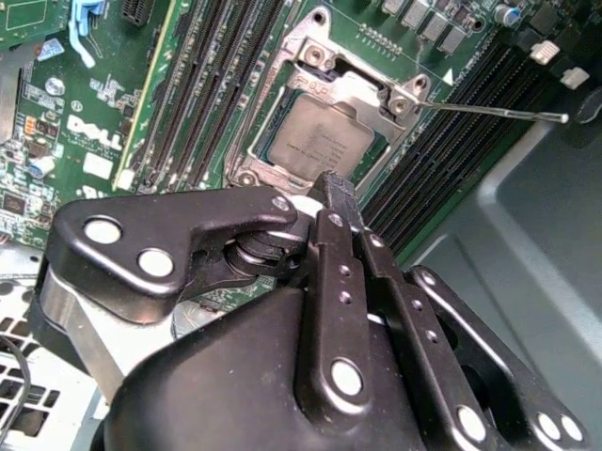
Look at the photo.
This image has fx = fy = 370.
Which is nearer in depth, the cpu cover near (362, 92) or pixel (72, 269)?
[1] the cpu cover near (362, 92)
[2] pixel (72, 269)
[2]
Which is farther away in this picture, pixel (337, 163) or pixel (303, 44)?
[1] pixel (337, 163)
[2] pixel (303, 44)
[1]
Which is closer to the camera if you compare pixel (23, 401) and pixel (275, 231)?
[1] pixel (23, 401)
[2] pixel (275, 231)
[2]
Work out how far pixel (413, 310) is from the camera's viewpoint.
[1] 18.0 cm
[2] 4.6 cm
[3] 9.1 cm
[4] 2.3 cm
[3]
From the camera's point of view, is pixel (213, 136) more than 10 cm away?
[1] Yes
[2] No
[1]
